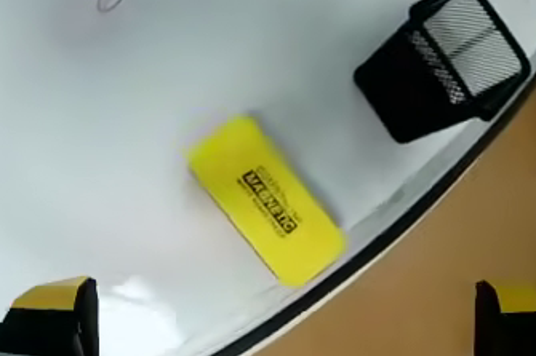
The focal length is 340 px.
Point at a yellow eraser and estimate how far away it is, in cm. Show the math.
Pixel: (244, 173)
Edge pixels: (213, 134), (320, 270)
Size in the image = √((320 - 213)² + (270 - 134)²) = 173 px
Actual size ≈ 10.7 cm
Distance from the camera = focal length · actual size / size in the image = 340 · 10.7 / 173 = 21.0 cm
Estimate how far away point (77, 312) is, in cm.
6.6
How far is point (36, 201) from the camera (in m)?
0.19
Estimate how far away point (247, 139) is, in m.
0.21
